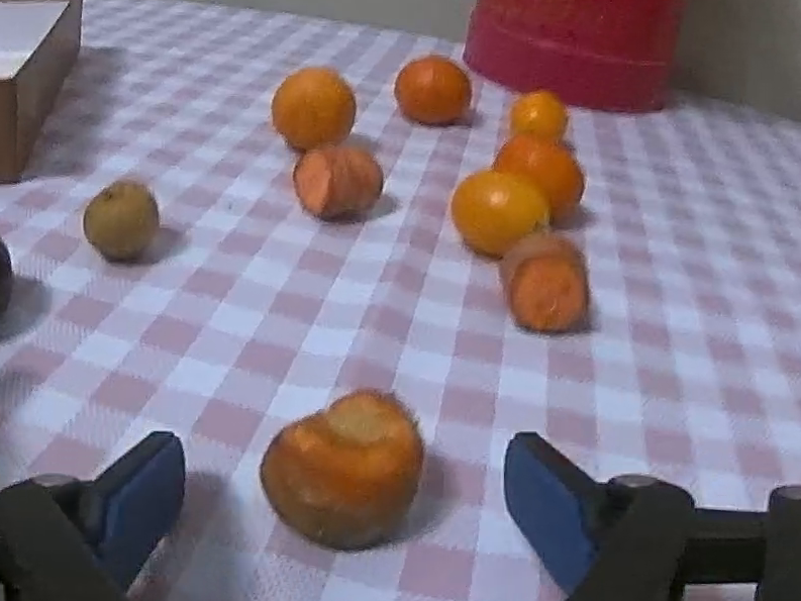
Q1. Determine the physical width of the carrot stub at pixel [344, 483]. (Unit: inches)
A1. About 1.4 inches

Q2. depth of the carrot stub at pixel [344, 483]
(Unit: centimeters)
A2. About 14.8 centimeters

